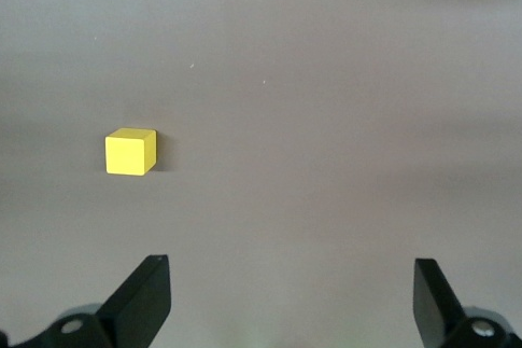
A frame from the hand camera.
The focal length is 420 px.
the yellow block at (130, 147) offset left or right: left by 23.4 cm
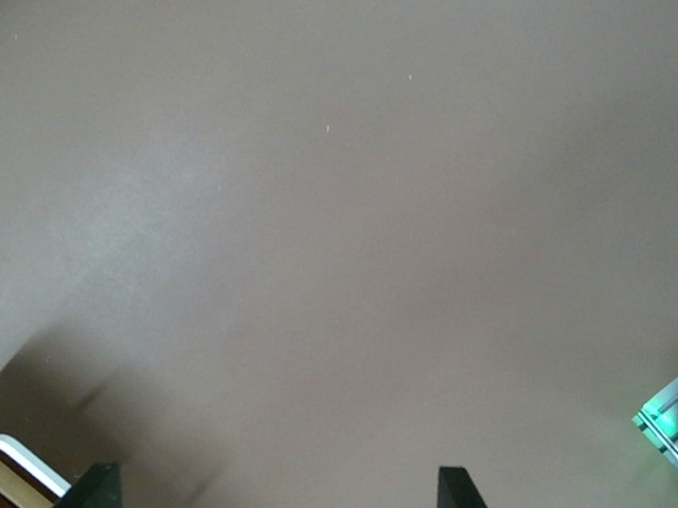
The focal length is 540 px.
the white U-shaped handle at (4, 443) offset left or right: left by 28.1 cm
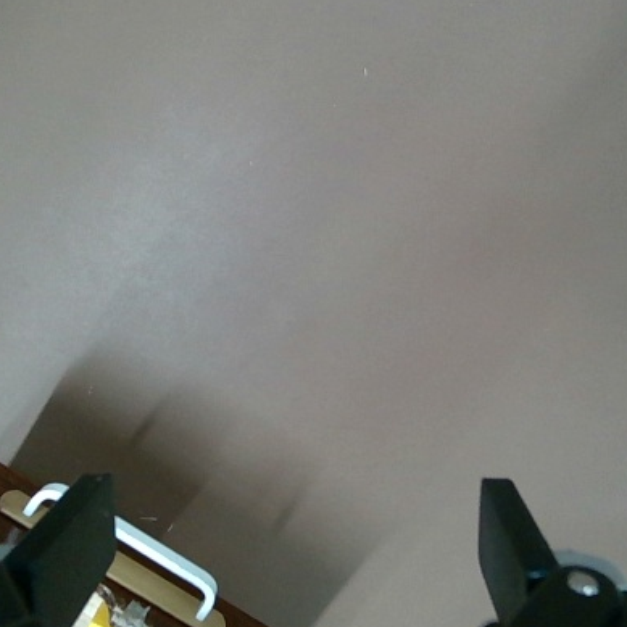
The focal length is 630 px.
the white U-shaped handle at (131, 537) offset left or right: left by 15.6 cm
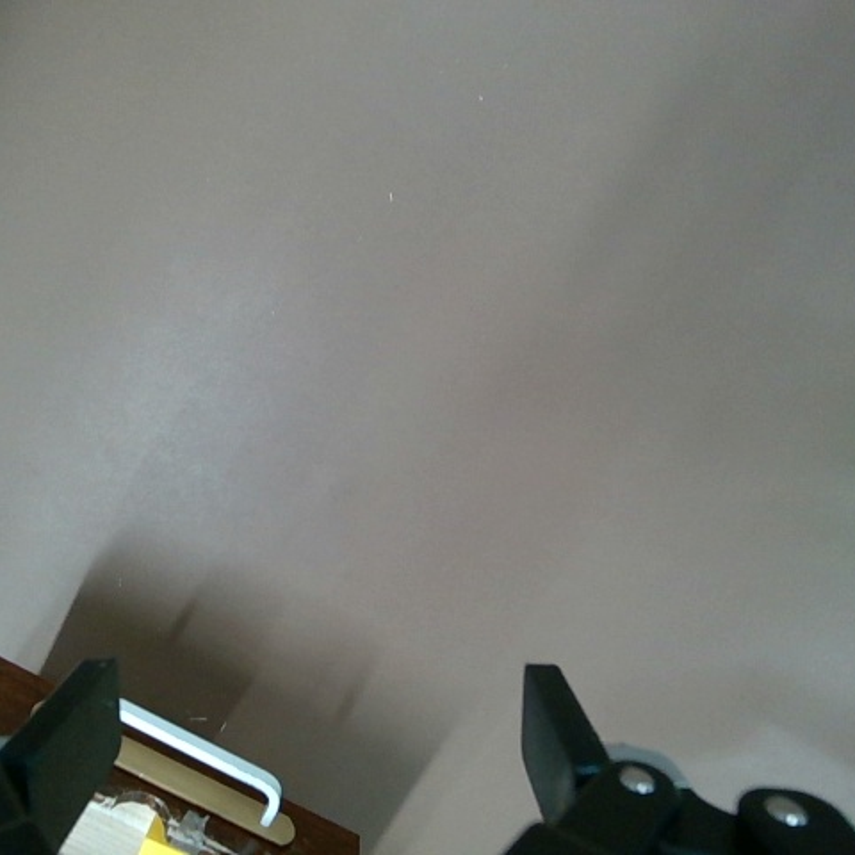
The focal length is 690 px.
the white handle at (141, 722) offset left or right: left by 15.3 cm
